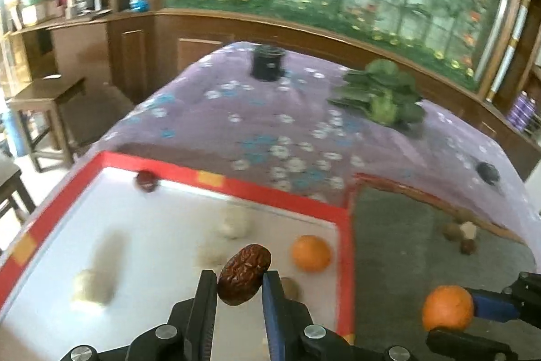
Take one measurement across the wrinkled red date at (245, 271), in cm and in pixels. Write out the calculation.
Actual span ~ 3.1 cm
Opposite edges: (225, 302), (262, 246)
Span in the image = sqrt((262 - 225)**2 + (302 - 246)**2) = 67 px
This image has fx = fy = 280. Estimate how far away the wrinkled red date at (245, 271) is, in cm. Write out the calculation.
Distance from the camera = focal length * actual span / span in the image = 280 * 3.1 / 67 = 13.0 cm
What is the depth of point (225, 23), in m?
1.101
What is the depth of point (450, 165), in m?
0.403
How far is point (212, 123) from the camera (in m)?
0.374
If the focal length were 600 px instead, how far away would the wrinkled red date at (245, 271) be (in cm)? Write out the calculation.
Distance from the camera = focal length * actual span / span in the image = 600 * 3.1 / 67 = 27.8 cm
